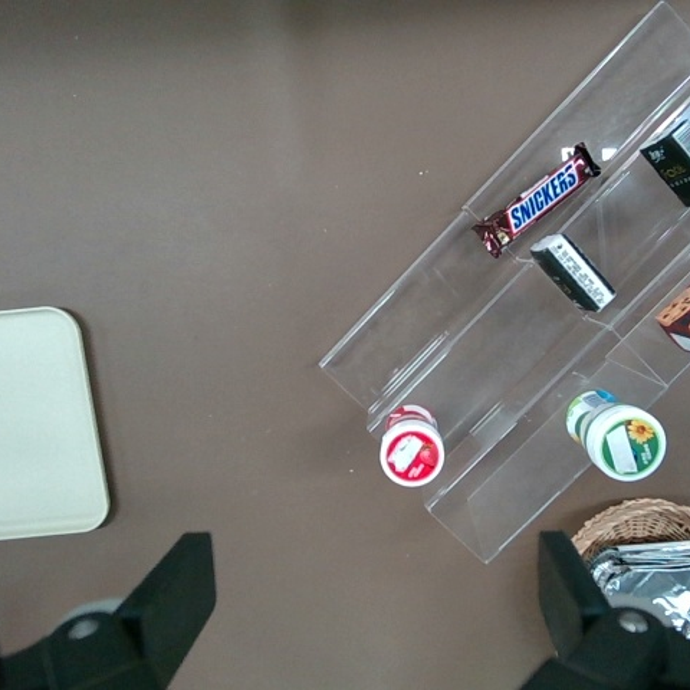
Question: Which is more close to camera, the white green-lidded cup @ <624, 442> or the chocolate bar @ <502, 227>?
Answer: white green-lidded cup

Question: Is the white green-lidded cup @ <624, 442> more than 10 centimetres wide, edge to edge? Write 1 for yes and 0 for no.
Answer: 0

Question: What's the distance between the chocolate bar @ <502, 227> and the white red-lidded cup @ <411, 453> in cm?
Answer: 22

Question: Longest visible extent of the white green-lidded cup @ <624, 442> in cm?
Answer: 8

